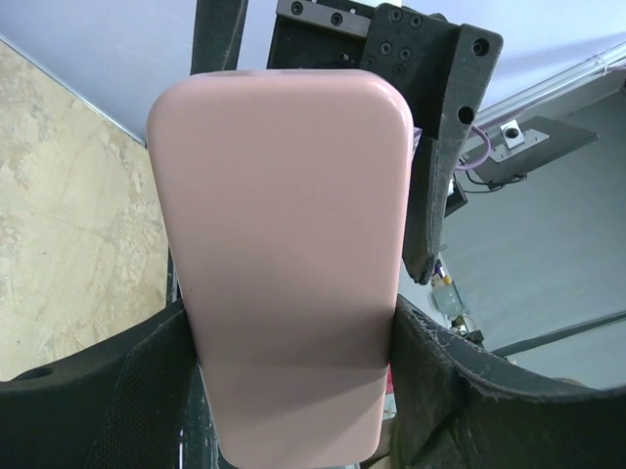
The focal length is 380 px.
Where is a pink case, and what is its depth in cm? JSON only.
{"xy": [281, 168], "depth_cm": 10.7}
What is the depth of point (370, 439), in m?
0.150
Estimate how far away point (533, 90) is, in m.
0.874
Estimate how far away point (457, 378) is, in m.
0.078
